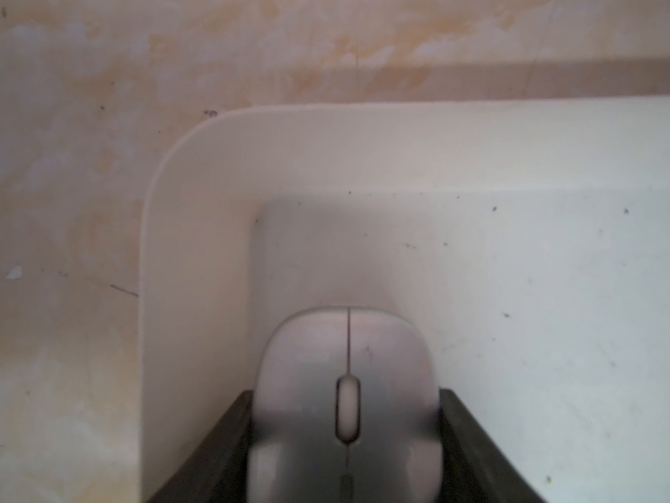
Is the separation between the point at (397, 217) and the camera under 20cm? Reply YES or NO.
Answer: YES
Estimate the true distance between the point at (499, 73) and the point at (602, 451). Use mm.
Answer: Approximately 131mm.
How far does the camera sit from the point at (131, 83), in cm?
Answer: 11.6cm, roughly.
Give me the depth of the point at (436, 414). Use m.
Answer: The depth is 0.078m.
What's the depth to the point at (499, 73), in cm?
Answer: 10.4cm, roughly.
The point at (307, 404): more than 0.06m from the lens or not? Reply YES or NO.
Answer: YES
